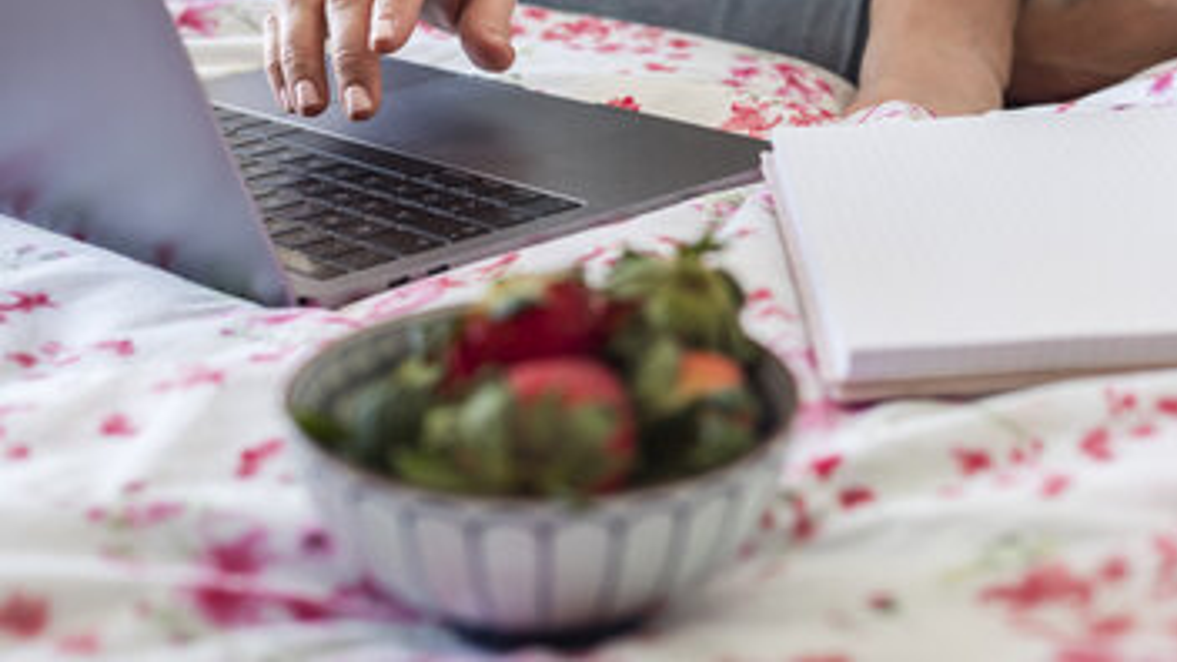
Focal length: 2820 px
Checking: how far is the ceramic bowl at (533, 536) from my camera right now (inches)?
23.3 in
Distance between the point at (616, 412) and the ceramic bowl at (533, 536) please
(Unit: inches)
1.2 in
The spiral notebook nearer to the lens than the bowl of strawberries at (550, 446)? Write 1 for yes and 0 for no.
0
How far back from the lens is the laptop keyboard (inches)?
36.6 in
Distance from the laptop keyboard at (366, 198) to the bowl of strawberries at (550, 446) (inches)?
14.0 in
